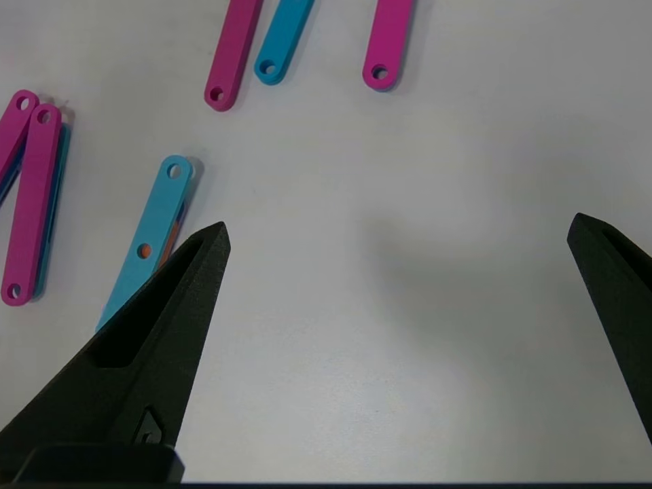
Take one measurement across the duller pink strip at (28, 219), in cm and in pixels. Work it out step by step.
True size ≈ 12.8 cm
Edge pixels: (15, 305), (48, 104)
Size in pixels = √((48 - 15)² + (305 - 104)²) = 204 px
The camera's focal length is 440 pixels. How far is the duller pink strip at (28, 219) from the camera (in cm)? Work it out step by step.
Depth = focal length × true size / size in pixels = 440 × 12.8 / 204 = 27.6 cm
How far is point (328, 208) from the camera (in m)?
0.26
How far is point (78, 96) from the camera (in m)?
0.29
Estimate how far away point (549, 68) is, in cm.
24.7
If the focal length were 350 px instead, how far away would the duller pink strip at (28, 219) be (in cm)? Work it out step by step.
Depth = focal length × true size / size in pixels = 350 × 12.8 / 204 = 22.0 cm
